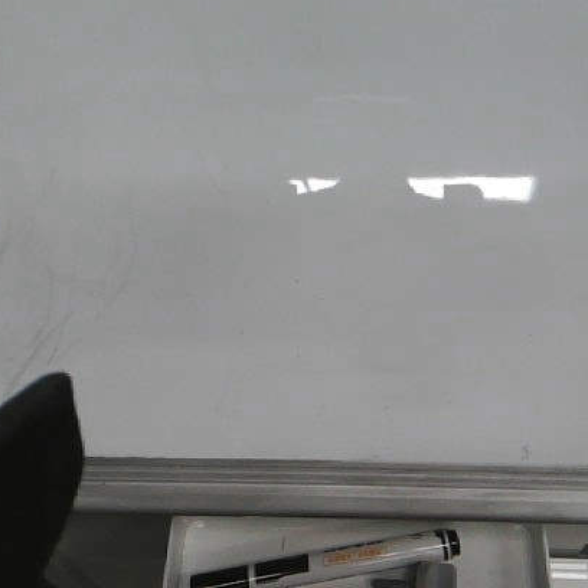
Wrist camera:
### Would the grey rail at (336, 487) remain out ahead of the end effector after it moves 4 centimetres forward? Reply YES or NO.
YES

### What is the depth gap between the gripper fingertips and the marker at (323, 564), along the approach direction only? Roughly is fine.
19 centimetres

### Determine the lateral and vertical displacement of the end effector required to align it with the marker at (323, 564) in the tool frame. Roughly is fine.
left 1 centimetre, down 23 centimetres

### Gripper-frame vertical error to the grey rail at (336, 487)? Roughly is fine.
down 10 centimetres

